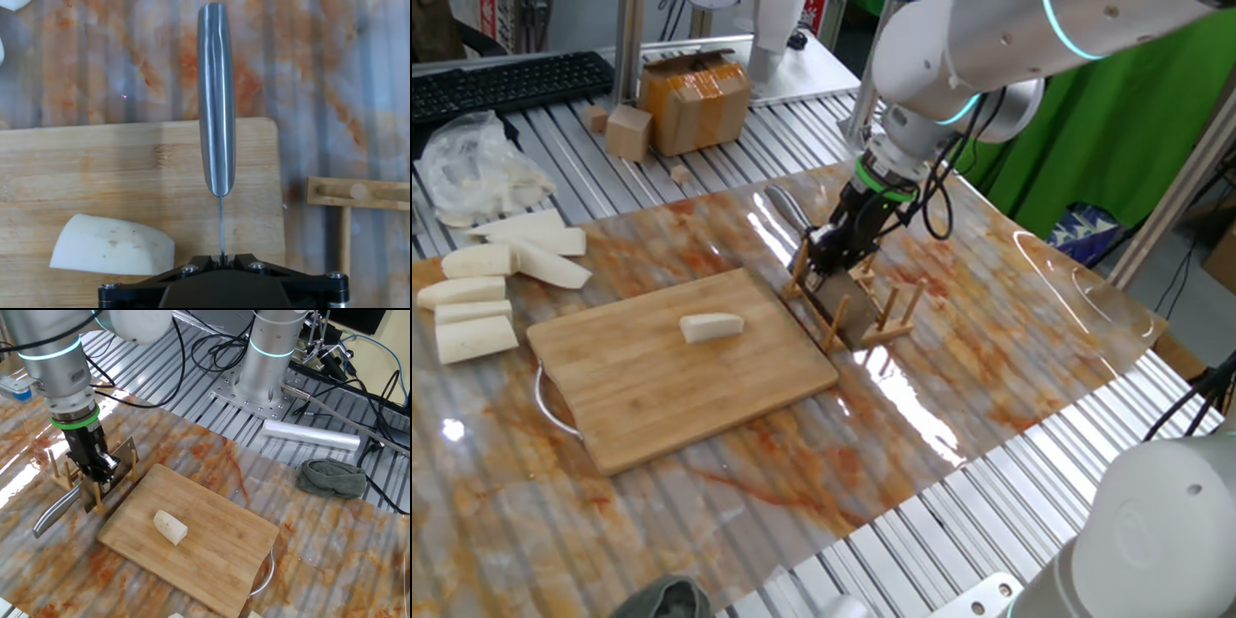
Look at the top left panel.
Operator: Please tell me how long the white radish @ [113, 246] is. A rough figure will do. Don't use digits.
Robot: three inches
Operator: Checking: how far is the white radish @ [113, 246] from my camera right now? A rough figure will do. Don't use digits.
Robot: eleven inches
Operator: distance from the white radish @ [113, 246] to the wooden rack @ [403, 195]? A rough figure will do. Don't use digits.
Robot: nine inches
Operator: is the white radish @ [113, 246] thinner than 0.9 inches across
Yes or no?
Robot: no
